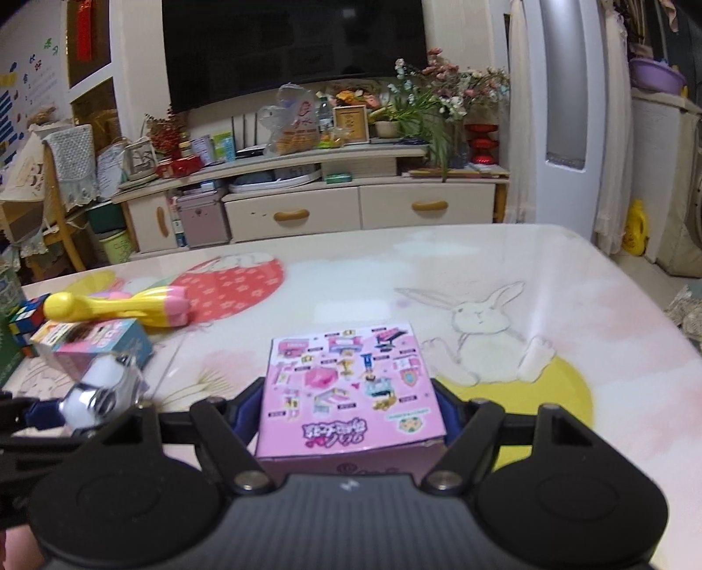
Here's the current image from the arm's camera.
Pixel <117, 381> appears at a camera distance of 151 millimetres.
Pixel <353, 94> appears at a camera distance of 1176 millimetres.
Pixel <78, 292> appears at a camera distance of 360 millimetres.
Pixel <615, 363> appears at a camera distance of 170 millimetres.
